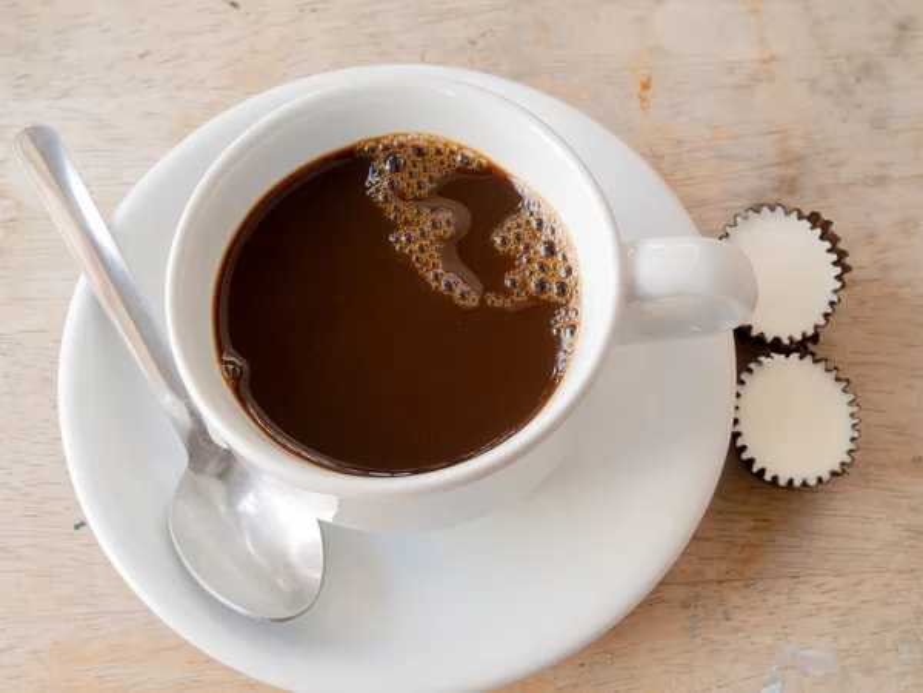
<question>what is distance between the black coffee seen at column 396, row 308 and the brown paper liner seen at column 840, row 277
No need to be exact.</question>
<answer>12 cm.</answer>
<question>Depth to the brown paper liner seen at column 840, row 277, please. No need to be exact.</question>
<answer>34 cm.</answer>
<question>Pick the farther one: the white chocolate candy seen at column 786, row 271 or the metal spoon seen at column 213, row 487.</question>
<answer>The white chocolate candy.</answer>
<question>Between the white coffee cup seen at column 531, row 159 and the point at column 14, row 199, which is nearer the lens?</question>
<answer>The white coffee cup seen at column 531, row 159.</answer>
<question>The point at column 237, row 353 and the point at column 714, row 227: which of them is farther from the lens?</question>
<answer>The point at column 714, row 227.</answer>
